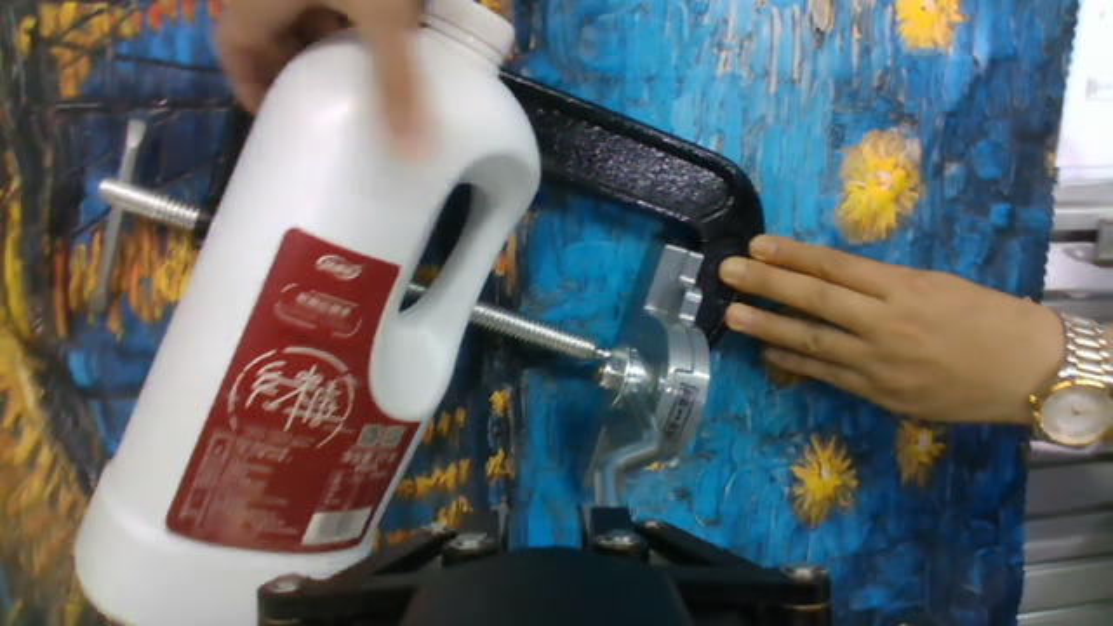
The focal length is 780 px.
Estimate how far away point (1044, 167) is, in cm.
48.8
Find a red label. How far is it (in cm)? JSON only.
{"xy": [286, 400], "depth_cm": 31.4}
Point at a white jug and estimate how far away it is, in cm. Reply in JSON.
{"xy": [298, 331], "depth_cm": 30.7}
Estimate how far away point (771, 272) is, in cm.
43.3
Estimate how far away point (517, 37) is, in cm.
41.0
